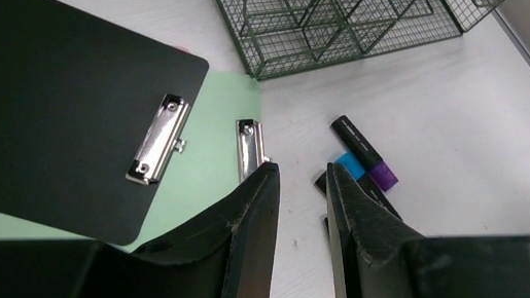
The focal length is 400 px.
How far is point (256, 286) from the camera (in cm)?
10.0
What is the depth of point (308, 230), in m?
0.432
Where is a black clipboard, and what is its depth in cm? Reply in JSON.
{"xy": [80, 83], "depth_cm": 39.8}
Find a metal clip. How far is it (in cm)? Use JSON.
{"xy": [163, 141], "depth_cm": 40.2}
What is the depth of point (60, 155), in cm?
36.5
